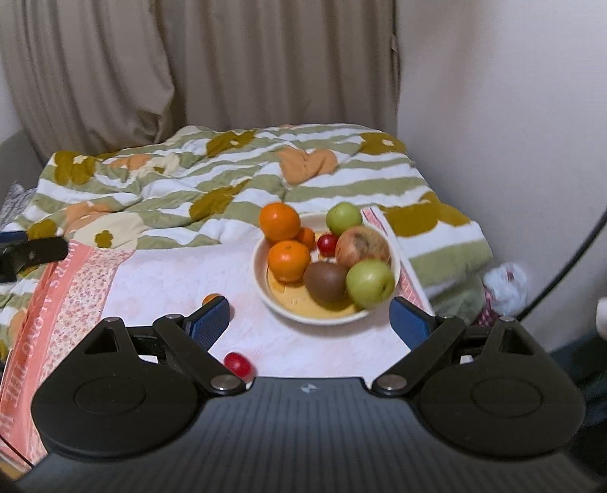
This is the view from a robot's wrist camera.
[INFO] the green apple at (370, 281) grip opening (inches): 2
[INFO] less depth (the small red fruit at (327, 242) vs the green apple at (370, 281)): green apple
[INFO] dist the small red fruit at (327, 242) to the green apple at (370, 281) (inches): 5
[INFO] the striped quilt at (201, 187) camera depth (inches): 37
